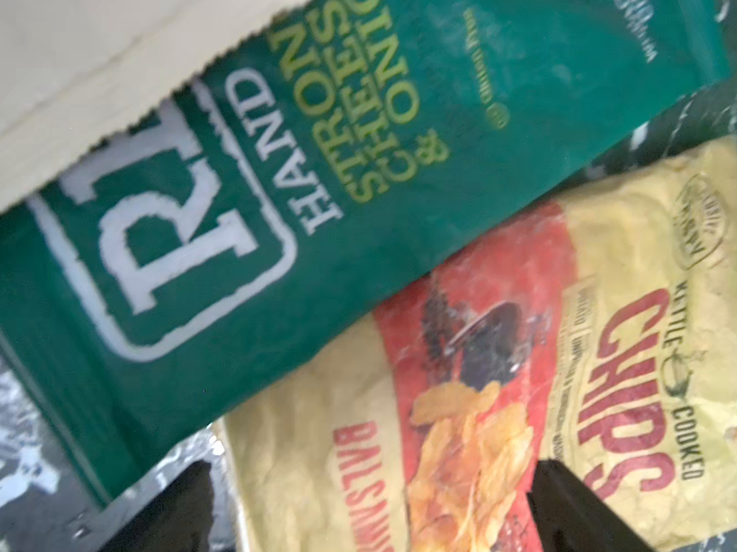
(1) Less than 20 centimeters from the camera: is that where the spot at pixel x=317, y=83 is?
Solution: yes
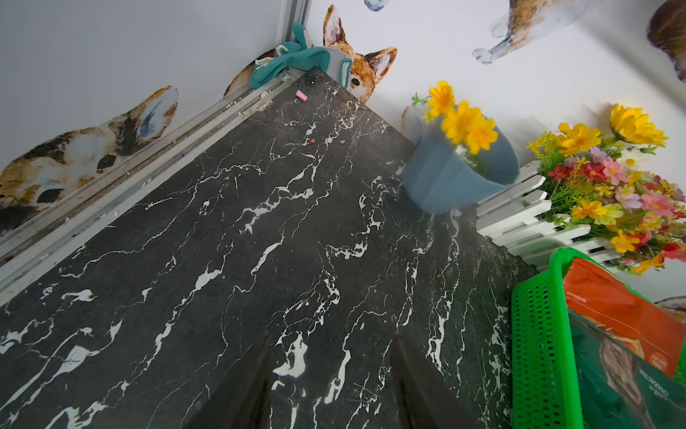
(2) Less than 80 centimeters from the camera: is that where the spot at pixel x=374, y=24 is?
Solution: yes
